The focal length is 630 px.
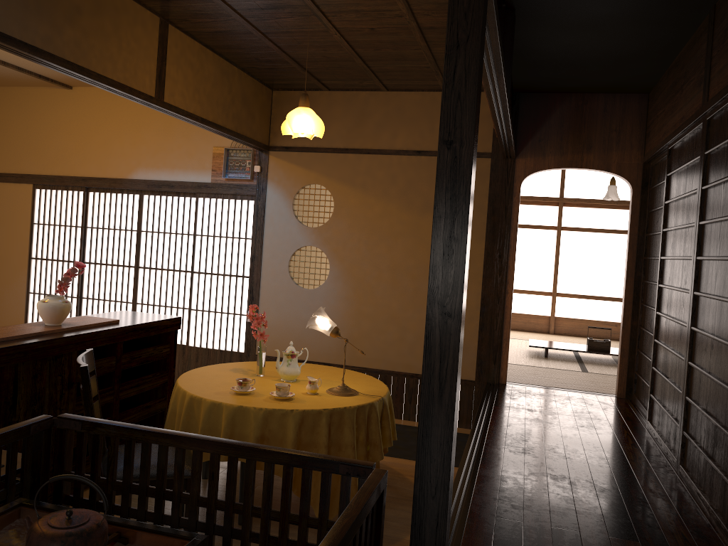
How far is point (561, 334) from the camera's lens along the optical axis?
31.2 ft

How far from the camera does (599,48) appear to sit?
4268mm

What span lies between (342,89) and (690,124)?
3197 millimetres

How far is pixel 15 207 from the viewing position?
6934 mm

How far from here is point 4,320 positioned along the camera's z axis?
6.97 metres

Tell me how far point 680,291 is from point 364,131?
3194 millimetres

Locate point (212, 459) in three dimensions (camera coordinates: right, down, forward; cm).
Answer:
(-48, 65, 199)

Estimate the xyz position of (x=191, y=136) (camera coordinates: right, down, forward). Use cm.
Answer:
(-175, -120, 639)

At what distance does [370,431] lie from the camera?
3.61 metres

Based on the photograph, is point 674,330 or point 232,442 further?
point 674,330

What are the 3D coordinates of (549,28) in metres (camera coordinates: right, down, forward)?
(1.16, -1.42, 3.95)

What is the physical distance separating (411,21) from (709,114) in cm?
183

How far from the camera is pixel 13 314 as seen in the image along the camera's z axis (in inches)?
273

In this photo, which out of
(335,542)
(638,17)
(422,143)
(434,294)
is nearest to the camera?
(335,542)

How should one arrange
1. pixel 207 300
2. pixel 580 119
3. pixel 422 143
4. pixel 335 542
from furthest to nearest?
1. pixel 207 300
2. pixel 422 143
3. pixel 580 119
4. pixel 335 542

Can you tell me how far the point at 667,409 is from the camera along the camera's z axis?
3932 millimetres

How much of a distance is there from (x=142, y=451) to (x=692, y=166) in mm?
3388

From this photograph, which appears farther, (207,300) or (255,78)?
(207,300)

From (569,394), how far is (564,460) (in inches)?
73.8

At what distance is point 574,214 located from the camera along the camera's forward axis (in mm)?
13541

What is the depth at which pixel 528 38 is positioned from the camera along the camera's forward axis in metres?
4.17

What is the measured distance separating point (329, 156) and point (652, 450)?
369 centimetres

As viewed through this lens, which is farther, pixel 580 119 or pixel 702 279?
pixel 580 119
